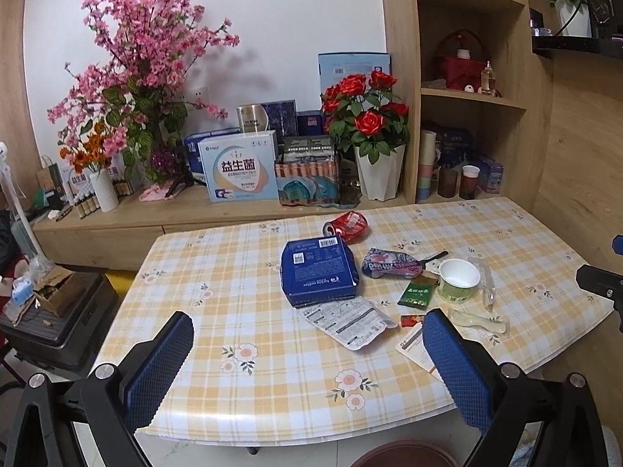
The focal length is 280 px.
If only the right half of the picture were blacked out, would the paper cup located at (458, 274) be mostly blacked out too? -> yes
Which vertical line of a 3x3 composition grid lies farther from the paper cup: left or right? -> left
